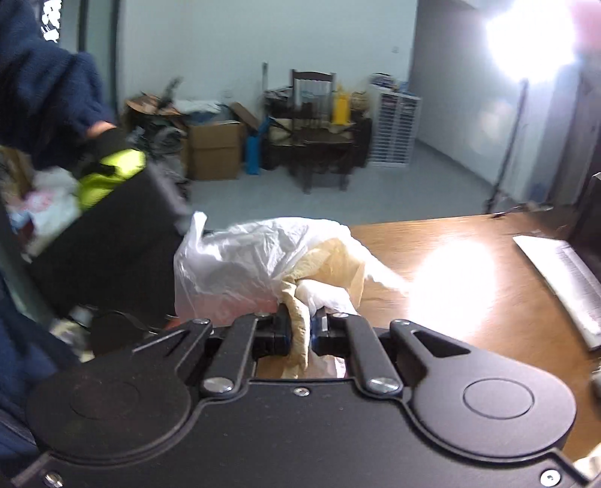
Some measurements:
Tell me how far into the scene the spot at pixel (313, 345) sits, measured from the camera. Give it in m. 0.094 metres.
Tell me how far into the scene the spot at pixel (191, 339) sits, measured from the camera. Give it in m. 0.076 metres.
Tell me how far into the scene the spot at pixel (248, 364) sits, measured from the camera. Give it in m. 0.069 metres.
Tell me how far into the scene the spot at pixel (119, 362) sits, measured from the camera. Give it in m. 0.058 metres.
Tell me how far into the scene the spot at pixel (378, 249) sits, measured from the camera. Give it in m. 0.549 metres.
Tell me how far into the scene the spot at pixel (466, 388) sits, measured from the camera. Give it in m. 0.050 metres.
